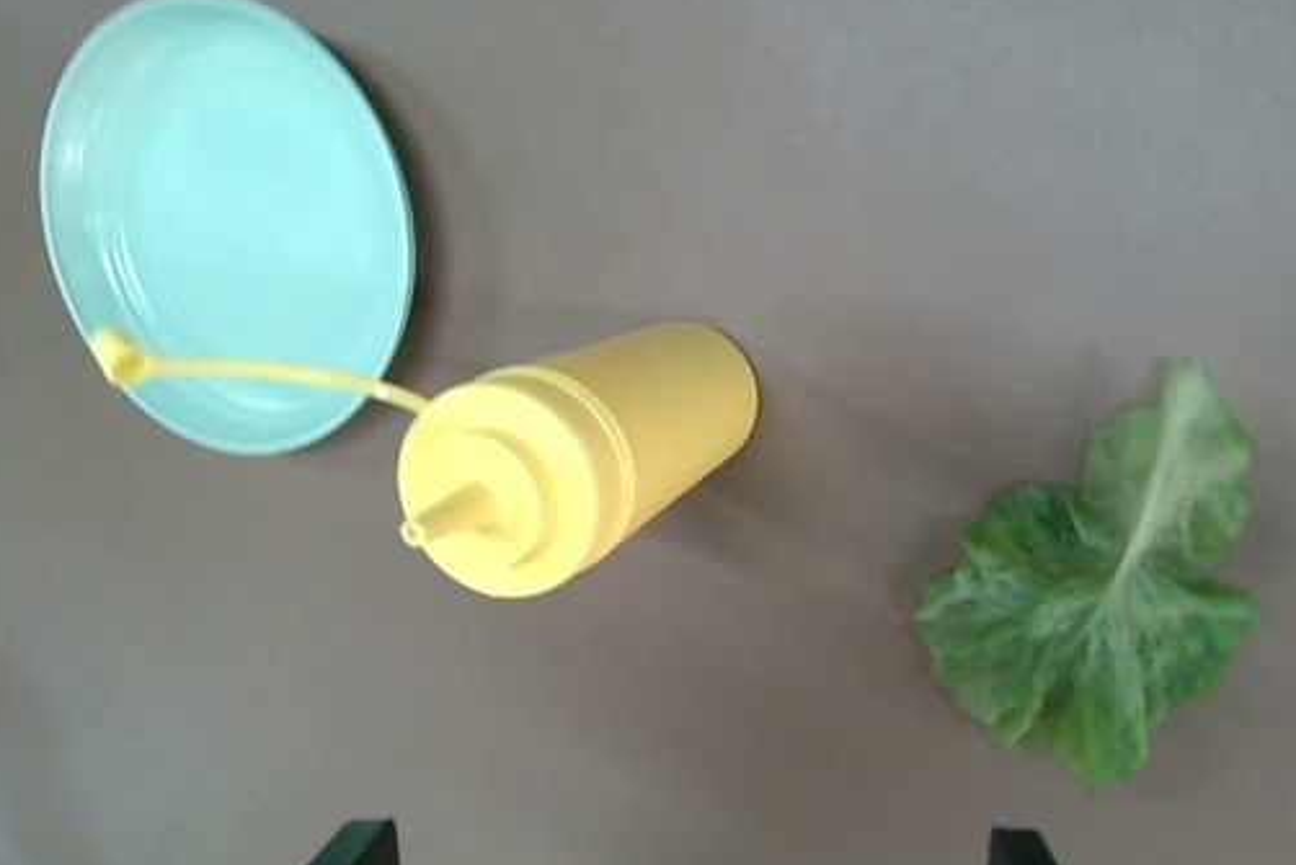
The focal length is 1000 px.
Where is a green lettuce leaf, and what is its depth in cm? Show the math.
Pixel: (1101, 608)
Endpoints: (978, 722), (1250, 450)
Size in pixels = √((1250 - 978)² + (722 - 450)²) = 385 px
True size ≈ 15.1 cm
Depth = focal length × true size / size in pixels = 1000 × 15.1 / 385 = 39.2 cm
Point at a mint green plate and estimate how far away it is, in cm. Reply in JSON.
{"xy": [220, 210], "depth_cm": 46.3}
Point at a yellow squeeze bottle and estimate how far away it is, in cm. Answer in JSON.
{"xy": [574, 460], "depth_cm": 26.5}
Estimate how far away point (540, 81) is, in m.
0.41
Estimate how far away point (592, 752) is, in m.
0.49
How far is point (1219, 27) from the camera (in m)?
0.34
